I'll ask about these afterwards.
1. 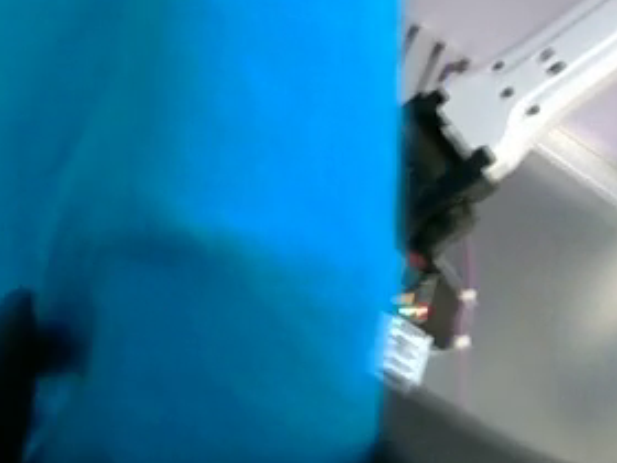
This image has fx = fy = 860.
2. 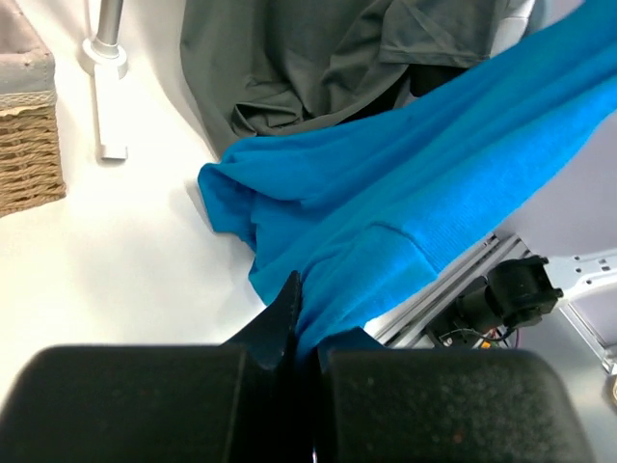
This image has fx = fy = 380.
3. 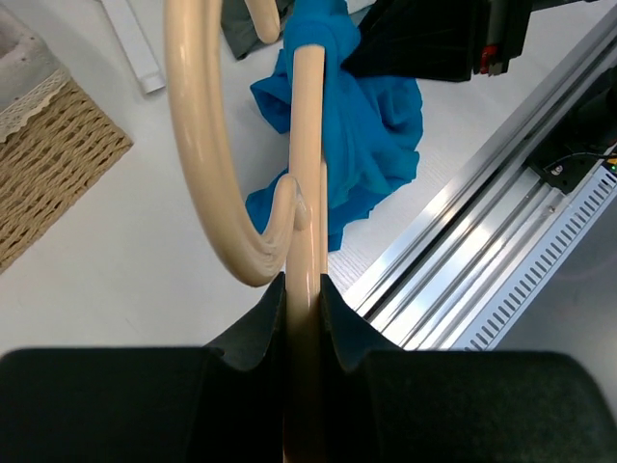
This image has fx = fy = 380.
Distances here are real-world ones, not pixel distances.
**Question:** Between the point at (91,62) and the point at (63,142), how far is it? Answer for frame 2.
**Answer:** Between the point at (63,142) and the point at (91,62), the distance is 14 cm.

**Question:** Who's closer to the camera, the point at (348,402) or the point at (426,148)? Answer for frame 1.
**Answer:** Between the point at (348,402) and the point at (426,148), the one closer to the camera is the point at (348,402).

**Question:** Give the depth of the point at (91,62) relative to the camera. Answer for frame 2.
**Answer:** The range from the camera to the point at (91,62) is 50 cm.

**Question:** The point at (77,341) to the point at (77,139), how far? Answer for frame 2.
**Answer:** The segment joining the point at (77,341) and the point at (77,139) has a length of 25 cm.

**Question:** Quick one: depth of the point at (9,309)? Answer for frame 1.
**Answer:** Relative to the camera, the point at (9,309) sits at a depth of 13 cm.

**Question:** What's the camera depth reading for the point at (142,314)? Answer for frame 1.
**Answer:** The image puts the point at (142,314) at a depth of 11 cm.

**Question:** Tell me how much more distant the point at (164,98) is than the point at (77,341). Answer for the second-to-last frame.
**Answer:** The camera's distance to the point at (164,98) is greater than its distance to the point at (77,341) by 20 cm.

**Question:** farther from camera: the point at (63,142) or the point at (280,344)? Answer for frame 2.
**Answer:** Between the point at (63,142) and the point at (280,344), the more distant from the lens is the point at (63,142).

